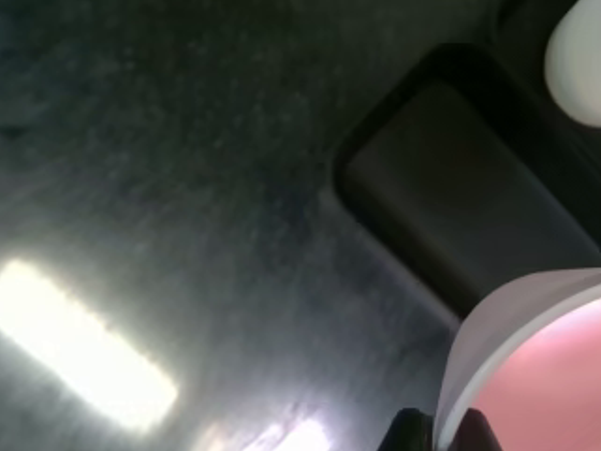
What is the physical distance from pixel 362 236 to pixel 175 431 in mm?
120

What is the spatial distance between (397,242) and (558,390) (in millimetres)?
138

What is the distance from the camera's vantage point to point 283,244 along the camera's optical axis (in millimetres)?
278

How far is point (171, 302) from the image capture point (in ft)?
0.903

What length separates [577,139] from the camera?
0.262 meters

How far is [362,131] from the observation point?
0.278 m

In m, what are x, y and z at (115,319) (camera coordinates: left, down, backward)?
(0.077, 0.040, -0.274)

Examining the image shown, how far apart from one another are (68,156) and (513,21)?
0.206 metres

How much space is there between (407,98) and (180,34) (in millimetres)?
101

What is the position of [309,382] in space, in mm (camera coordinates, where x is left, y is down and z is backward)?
(-5, 73, -280)

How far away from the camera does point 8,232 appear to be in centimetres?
27.0

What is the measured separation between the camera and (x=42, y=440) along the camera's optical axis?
27.3 centimetres

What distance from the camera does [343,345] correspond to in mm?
281

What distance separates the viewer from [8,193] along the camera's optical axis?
0.269 metres

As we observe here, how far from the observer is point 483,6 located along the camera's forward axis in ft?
0.918

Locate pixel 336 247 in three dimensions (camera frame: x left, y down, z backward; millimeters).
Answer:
(-17, 10, -280)

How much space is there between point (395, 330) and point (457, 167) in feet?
0.272

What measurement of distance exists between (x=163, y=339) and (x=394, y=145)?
134mm
